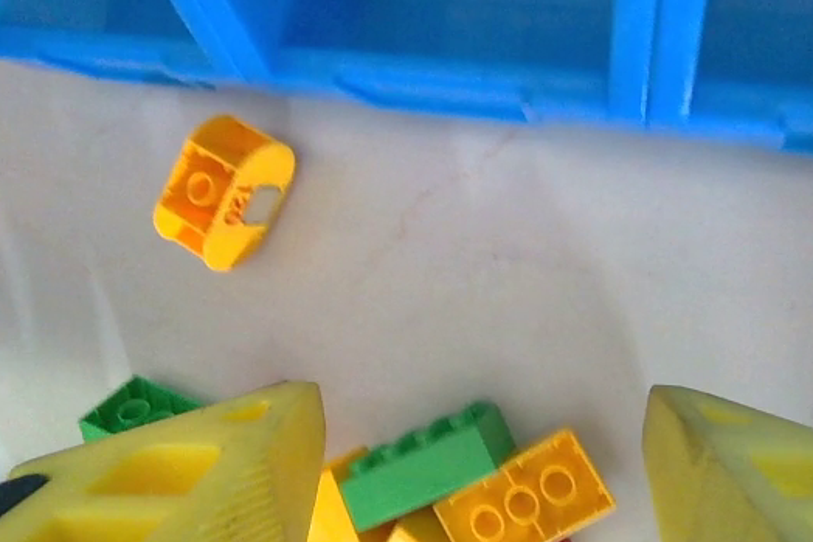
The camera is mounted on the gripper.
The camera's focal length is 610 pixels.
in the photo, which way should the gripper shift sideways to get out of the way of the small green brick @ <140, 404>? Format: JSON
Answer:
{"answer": "right"}
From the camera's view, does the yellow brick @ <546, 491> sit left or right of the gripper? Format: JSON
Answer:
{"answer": "right"}
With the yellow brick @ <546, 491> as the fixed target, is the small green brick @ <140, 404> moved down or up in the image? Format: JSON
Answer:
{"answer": "down"}
